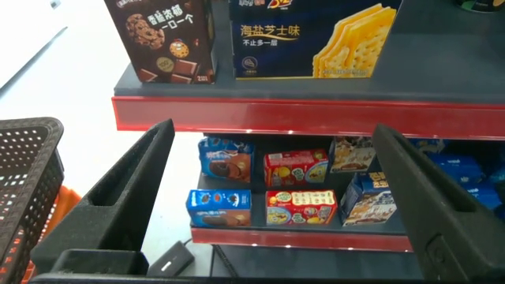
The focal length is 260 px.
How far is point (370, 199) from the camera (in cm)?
49.7
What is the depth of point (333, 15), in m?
0.244
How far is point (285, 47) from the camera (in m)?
0.270
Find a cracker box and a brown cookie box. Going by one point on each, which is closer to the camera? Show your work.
Cracker box: at (305, 206), depth ≈ 53.4 cm
Brown cookie box: at (166, 27), depth ≈ 24.8 cm
Depths: 24.8 < 53.4
Closer: brown cookie box
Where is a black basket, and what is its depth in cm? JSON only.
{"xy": [30, 135], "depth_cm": 35.6}
